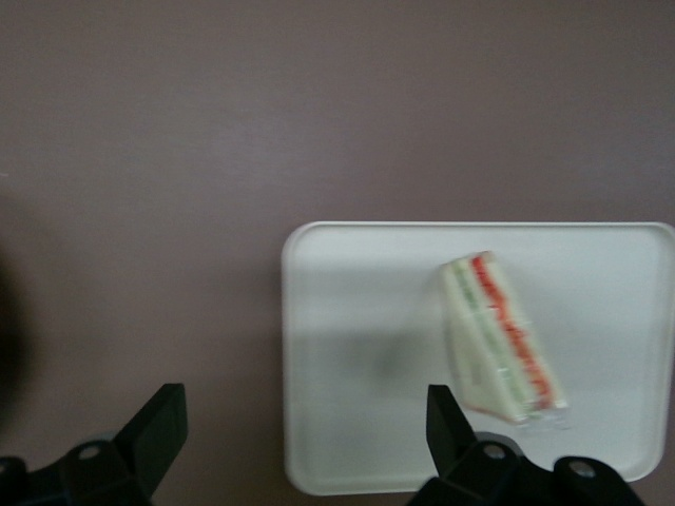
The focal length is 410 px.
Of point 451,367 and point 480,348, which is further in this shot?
point 451,367

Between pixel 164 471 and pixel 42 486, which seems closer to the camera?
pixel 42 486

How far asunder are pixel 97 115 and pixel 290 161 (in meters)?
0.17

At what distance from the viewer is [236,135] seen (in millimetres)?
360

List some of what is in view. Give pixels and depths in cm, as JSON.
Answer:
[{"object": "sandwich", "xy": [502, 341], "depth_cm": 32.0}, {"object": "cream tray", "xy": [359, 316], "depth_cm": 38.5}]

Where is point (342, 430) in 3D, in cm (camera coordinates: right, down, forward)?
(0.2, 16.8, 39.8)

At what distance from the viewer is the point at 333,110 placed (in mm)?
362

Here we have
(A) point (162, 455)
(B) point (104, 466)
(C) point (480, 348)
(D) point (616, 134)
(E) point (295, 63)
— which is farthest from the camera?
(D) point (616, 134)

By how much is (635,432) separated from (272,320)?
1.269ft

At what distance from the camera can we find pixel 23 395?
0.38m

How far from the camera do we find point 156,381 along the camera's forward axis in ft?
1.26

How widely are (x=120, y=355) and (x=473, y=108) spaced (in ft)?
1.30

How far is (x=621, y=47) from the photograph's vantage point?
0.37 metres

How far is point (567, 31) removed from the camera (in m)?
0.37

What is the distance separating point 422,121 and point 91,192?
30.1 cm

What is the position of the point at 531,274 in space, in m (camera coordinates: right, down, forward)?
(0.182, 0.015, 0.389)

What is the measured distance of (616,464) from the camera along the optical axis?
0.42 metres

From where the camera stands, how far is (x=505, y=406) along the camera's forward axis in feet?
0.96
